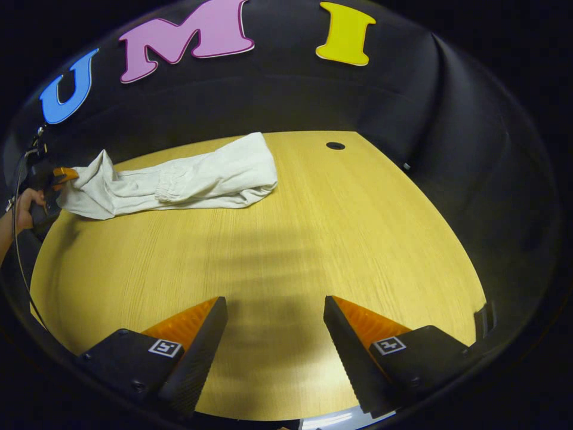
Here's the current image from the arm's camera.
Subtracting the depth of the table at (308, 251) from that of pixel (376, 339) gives -203 mm.
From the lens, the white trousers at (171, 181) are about 331 mm away.
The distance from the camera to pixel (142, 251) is 267 mm.
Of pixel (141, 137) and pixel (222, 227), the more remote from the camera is pixel (141, 137).
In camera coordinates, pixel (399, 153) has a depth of 622 mm.
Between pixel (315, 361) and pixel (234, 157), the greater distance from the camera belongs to pixel (234, 157).
